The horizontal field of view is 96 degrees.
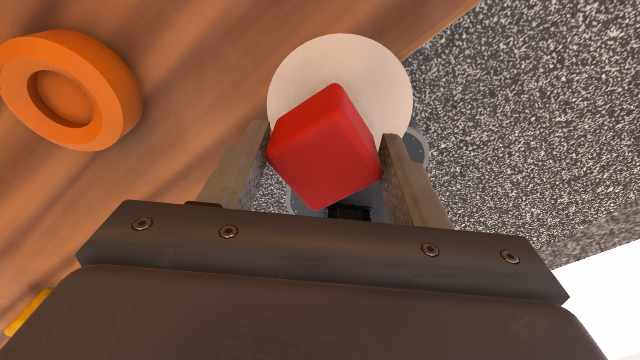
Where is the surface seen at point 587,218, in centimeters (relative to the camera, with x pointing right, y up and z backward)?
(134.1, -19.3, -145.5)

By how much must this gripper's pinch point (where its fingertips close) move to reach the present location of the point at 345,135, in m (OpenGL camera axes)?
(0.008, -0.002, 0.039)

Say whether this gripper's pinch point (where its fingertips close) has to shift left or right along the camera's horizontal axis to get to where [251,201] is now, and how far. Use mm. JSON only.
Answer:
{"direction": "left", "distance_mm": 31}

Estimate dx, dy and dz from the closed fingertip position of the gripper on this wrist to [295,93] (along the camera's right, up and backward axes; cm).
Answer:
(-1.9, 3.7, -3.1)

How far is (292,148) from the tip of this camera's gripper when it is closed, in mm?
38

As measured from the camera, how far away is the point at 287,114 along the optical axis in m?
0.155

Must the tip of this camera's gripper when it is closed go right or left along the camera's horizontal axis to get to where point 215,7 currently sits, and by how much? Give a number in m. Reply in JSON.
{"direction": "left", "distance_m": 0.062}

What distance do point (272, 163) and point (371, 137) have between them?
0.057 meters

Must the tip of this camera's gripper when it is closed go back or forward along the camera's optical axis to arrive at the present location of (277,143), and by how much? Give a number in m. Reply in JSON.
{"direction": "back", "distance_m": 0.031}

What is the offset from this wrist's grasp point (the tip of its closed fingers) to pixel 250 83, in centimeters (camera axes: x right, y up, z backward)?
(-4.8, 4.2, -2.7)

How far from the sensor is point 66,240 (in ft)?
0.930

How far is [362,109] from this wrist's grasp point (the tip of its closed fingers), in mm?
53

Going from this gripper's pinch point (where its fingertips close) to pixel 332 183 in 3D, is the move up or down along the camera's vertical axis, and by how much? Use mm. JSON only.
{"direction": "down", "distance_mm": 23}

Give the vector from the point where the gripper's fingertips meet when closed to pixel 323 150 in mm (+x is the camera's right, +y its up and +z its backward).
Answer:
(-1, -8, 35)

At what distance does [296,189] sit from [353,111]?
0.048m

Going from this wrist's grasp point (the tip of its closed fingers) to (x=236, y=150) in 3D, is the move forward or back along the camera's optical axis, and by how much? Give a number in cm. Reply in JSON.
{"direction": "back", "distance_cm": 3.7}

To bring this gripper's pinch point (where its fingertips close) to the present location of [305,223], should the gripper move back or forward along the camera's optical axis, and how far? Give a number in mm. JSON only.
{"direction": "back", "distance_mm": 86}

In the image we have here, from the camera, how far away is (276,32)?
0.172m

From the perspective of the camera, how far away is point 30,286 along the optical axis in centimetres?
33.0

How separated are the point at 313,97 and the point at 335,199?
2.11 inches
